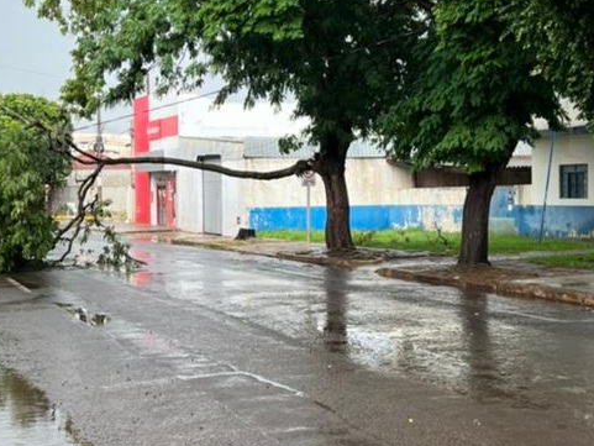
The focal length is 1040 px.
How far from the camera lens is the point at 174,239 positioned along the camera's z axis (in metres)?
43.9

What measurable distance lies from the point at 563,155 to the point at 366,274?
469 inches

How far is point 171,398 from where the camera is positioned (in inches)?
370

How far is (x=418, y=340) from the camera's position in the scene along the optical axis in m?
12.9

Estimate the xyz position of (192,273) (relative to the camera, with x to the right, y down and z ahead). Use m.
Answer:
(-2.46, 1.19, 24.48)

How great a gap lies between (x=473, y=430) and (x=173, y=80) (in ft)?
71.9

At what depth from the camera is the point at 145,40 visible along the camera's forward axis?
1043 inches

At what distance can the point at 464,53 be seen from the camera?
69.9ft

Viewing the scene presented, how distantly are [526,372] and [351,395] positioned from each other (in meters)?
2.15

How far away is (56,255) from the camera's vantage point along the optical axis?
104 ft

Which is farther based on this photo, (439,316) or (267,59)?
(267,59)

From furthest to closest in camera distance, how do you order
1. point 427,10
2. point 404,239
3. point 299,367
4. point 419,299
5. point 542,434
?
1. point 404,239
2. point 427,10
3. point 419,299
4. point 299,367
5. point 542,434

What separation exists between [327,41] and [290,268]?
6.02 meters

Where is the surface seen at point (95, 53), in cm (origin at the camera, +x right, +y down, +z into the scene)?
(-535, -449, 2804)

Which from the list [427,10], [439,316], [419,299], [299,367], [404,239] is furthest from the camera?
[404,239]

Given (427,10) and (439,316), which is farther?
(427,10)

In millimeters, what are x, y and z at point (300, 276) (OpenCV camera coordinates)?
(86, 1211, 23753)

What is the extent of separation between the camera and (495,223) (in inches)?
1520

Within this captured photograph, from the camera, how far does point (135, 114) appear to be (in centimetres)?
6124

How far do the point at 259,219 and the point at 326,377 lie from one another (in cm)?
3595

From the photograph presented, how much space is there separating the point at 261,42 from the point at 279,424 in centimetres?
1860

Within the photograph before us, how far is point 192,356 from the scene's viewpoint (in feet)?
38.8

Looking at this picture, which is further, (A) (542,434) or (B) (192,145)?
(B) (192,145)
